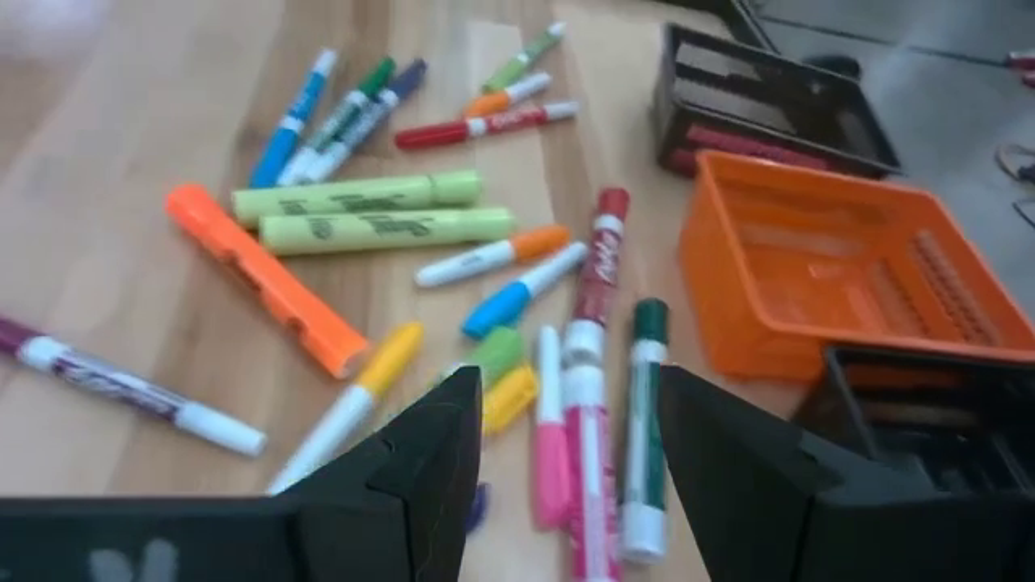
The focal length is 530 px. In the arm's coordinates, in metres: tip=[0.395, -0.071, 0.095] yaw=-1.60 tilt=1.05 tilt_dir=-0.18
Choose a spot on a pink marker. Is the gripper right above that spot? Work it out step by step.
Pink marker: pixel (552, 500)
Where the gripper would land: (472, 521)
Gap right in the picture ≈ 0.027 m
Gap up in the picture ≈ 0.006 m
Picture right, in the arm's axes = (cos(yaw), sin(yaw)) = (cos(-1.60), sin(-1.60)) = (-0.029, -1.000)
Picture up, in the arm's axes = (-sin(yaw), cos(yaw)) = (1.000, -0.029)
Move = gap right × picture right + gap up × picture up = 0.027 × (-0.029, -1.000) + 0.006 × (1.000, -0.029) = (0.005, -0.027) m
New position = tip + move = (0.395, -0.071) + (0.005, -0.027) = (0.400, -0.098) m
Length of the move = √(0.005² + (-0.027)²) = 0.027 m
Lined up (within 0.02 m)? 0.027 ≥ 0.02, so no
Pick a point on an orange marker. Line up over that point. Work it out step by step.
Orange marker: pixel (329, 338)
Where the gripper would land: (472, 521)
Gap right in the picture ≈ -0.064 m
Gap up in the picture ≈ 0.060 m
Picture right, in the arm's axes = (cos(yaw), sin(yaw)) = (cos(-1.60), sin(-1.60)) = (-0.029, -1.000)
Picture up, in the arm's axes = (-sin(yaw), cos(yaw)) = (1.000, -0.029)
Move = gap right × picture right + gap up × picture up = -0.064 × (-0.029, -1.000) + 0.060 × (1.000, -0.029) = (0.062, 0.062) m
New position = tip + move = (0.395, -0.071) + (0.062, 0.062) = (0.457, -0.009) m
Length of the move = √(0.062² + 0.062²) = 0.088 m
Lined up before the move (within 0.02 m)? 0.088 ≥ 0.02, so no
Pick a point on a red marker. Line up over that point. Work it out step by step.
Red marker: pixel (443, 134)
Where the gripper would land: (472, 521)
Gap right in the picture ≈ -0.031 m
Gap up in the picture ≈ 0.212 m
Picture right, in the arm's axes = (cos(yaw), sin(yaw)) = (cos(-1.60), sin(-1.60)) = (-0.029, -1.000)
Picture up, in the arm's axes = (-sin(yaw), cos(yaw)) = (1.000, -0.029)
Move = gap right × picture right + gap up × picture up = -0.031 × (-0.029, -1.000) + 0.212 × (1.000, -0.029) = (0.213, 0.025) m
New position = tip + move = (0.395, -0.071) + (0.213, 0.025) = (0.608, -0.046) m
Length of the move = √(0.213² + 0.025²) = 0.214 m
Lined up before the move (within 0.02 m)? 0.214 ≥ 0.02, so no
